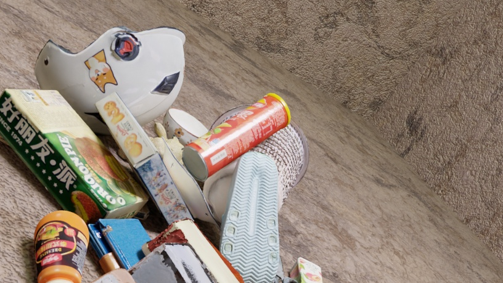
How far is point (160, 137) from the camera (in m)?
1.08
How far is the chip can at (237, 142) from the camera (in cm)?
102.0
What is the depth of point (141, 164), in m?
0.91
